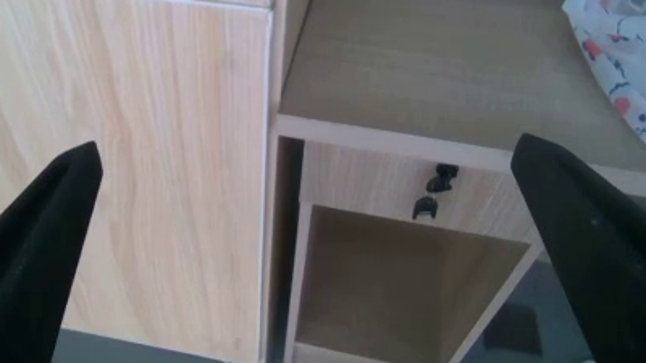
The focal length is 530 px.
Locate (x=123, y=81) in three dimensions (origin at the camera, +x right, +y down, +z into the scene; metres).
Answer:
(-0.194, -0.097, 0.493)

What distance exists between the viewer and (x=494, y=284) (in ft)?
2.418

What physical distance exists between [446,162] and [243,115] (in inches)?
7.83

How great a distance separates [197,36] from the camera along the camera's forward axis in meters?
0.449

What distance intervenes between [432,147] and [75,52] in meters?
0.347

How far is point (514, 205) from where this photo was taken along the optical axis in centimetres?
57.7

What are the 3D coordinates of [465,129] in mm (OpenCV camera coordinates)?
(132, -48, 520)

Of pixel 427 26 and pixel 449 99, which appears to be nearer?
pixel 449 99

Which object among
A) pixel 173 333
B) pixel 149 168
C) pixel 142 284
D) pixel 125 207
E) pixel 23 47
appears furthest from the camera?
pixel 173 333

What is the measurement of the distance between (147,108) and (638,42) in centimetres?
46.6

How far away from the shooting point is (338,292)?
1.019m

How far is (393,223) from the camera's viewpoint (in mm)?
1124

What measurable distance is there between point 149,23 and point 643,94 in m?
0.448

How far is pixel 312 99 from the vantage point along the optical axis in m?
0.524

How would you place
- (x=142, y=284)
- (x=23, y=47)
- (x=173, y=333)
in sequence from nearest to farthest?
(x=23, y=47) < (x=142, y=284) < (x=173, y=333)

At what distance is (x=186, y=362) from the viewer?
101.6cm

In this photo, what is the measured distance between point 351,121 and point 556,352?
33.86 inches

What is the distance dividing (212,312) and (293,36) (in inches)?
18.64

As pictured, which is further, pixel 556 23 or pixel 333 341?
pixel 333 341

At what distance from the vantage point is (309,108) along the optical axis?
20.28 inches

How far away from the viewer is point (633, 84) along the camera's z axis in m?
0.529

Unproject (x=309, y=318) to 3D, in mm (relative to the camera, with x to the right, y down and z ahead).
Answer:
(-29, 255, 982)

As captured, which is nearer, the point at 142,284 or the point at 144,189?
the point at 144,189
